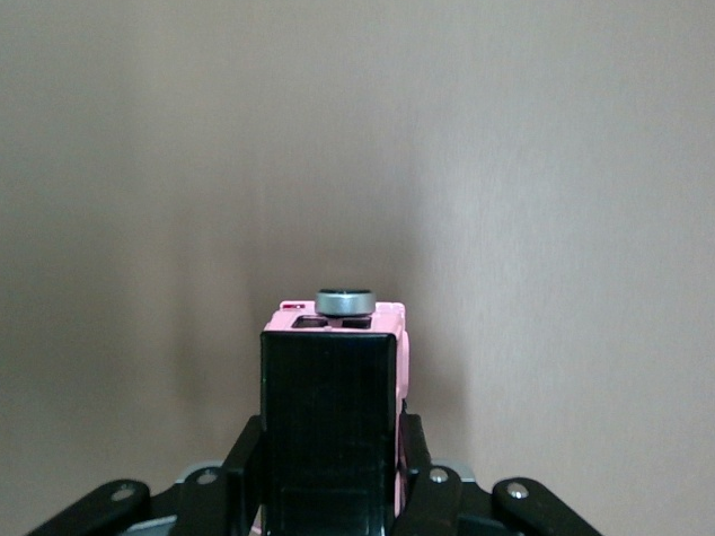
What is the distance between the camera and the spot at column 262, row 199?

0.186 meters

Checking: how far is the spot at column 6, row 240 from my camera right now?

0.196 meters

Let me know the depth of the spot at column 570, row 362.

0.175 meters

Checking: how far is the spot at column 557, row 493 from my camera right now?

0.176 meters

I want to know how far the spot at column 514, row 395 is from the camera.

0.177 meters

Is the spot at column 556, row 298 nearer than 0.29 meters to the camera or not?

yep

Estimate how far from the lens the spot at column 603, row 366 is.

0.174 meters

